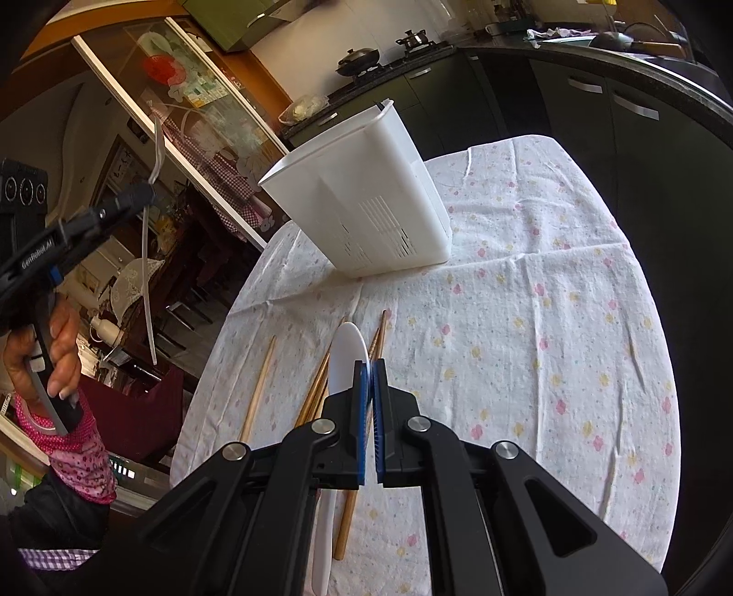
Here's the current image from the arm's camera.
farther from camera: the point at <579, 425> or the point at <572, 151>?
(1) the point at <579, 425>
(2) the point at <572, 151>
2
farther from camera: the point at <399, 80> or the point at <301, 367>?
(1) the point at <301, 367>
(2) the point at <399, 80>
2
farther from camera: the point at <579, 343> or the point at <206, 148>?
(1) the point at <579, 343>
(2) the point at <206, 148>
2
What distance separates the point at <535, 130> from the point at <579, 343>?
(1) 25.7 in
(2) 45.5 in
2
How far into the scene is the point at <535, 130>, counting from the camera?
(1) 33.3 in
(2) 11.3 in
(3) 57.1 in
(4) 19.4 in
1
